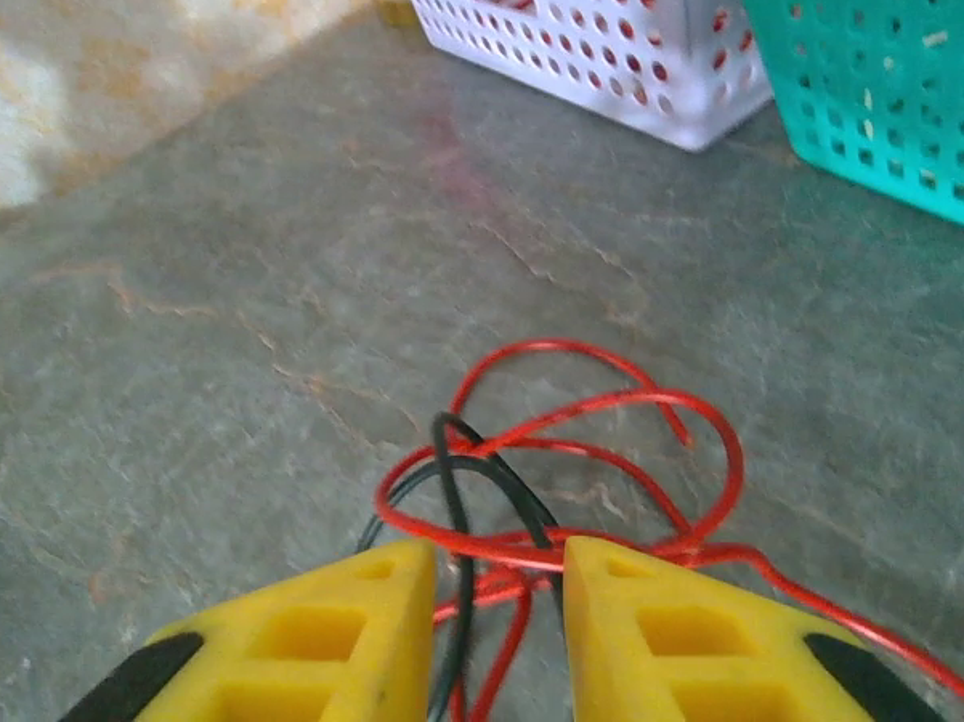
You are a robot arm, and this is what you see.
Input: The white basket at (x=644, y=40) should sit in the middle of the final image. Adding canvas is not allowed, only trimming: which side, left or right?
Output: left
Input: Splitting the photo down the middle, which half would be wrong to throw away if the part of the teal basket at (x=882, y=44) is needed, left or right?
Output: right
